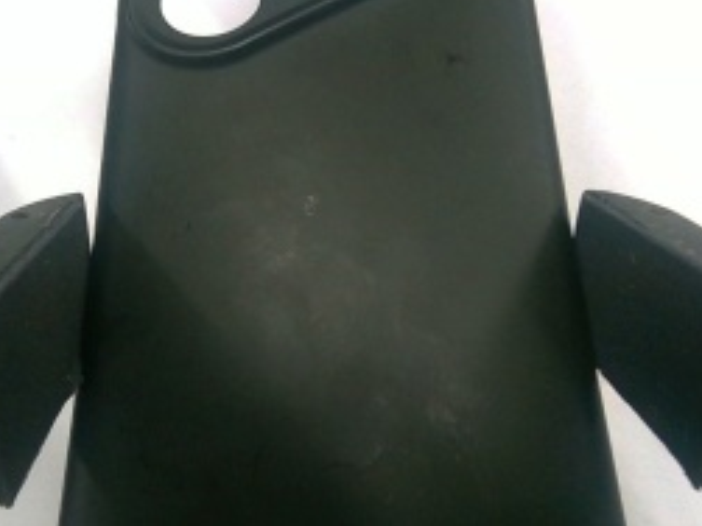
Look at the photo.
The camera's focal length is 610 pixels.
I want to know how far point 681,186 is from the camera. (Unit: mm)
Approx. 147 mm
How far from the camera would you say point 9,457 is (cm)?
Approx. 6.6 cm
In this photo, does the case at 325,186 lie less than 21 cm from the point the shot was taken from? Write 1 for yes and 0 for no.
1
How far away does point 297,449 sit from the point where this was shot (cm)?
Approx. 7.5 cm
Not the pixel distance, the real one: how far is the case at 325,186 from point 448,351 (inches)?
Approx. 1.1 in
